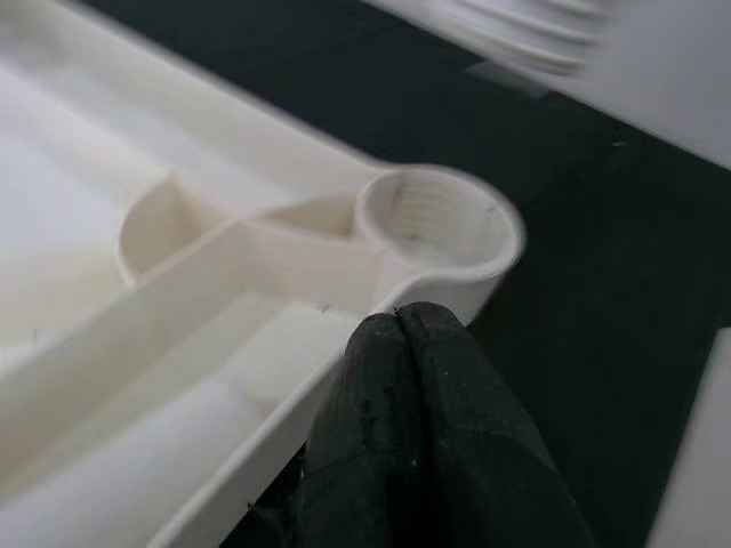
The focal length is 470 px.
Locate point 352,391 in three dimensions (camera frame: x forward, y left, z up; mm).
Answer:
(70, 3, -18)

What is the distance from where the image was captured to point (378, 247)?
0.16m

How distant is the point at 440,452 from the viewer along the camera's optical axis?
6.0 centimetres

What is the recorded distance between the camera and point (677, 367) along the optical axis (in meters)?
0.20

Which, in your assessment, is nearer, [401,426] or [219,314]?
[401,426]

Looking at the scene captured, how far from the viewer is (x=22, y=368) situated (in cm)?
14.0

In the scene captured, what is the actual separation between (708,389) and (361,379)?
184mm

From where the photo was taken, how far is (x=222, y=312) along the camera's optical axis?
0.16 meters

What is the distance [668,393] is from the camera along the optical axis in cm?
18.5

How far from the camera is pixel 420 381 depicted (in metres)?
0.07

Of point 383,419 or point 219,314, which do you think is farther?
point 219,314

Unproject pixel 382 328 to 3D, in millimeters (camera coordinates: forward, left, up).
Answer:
(82, -2, -10)

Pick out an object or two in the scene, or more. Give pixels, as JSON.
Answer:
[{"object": "empty threaded corner socket", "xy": [436, 218]}]

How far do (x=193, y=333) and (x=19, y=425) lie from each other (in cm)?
5.1

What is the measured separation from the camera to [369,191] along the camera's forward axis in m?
0.18

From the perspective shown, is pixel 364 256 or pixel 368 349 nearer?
pixel 368 349
